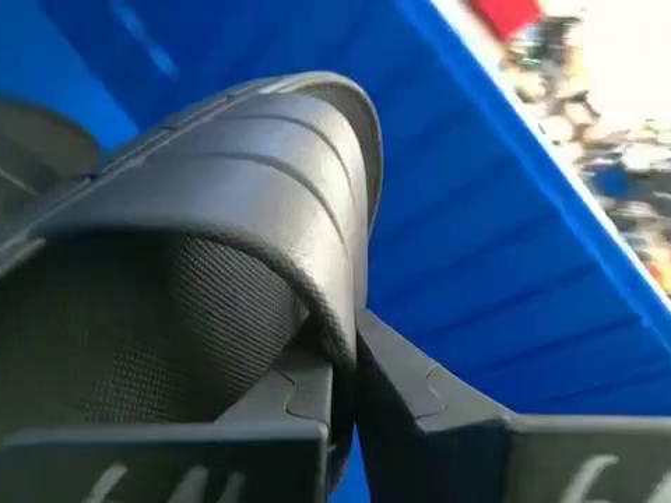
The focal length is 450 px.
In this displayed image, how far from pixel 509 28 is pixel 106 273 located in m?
2.91

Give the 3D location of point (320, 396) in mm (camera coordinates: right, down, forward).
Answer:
(-2, 21, 66)

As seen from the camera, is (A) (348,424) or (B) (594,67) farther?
(B) (594,67)

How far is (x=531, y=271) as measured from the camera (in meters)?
0.25

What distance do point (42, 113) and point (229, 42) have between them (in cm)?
11.0

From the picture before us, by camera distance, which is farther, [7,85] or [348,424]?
[7,85]

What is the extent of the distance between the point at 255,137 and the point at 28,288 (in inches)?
2.85

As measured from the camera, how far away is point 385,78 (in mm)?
233

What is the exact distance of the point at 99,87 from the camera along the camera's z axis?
11.98 inches

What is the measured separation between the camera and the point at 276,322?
0.449 feet

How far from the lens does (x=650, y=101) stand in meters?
3.38

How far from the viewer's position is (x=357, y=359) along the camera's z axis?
8.6 centimetres

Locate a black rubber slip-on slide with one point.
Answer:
[195, 239]

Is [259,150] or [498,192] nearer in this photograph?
[259,150]

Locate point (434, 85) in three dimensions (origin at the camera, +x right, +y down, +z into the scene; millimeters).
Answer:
(47, -80, 225)

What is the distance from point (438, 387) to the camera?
7.0cm

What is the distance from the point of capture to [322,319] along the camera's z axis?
8.1 centimetres
